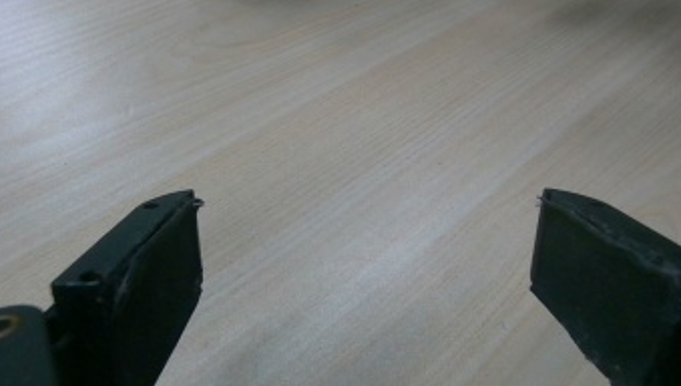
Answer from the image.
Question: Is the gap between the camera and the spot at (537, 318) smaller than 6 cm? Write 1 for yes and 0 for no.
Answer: 0

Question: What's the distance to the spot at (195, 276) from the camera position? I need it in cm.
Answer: 9 cm

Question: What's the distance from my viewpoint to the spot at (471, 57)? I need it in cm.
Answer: 21 cm

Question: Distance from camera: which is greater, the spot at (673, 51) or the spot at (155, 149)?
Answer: the spot at (673, 51)

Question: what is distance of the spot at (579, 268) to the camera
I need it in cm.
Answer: 8 cm

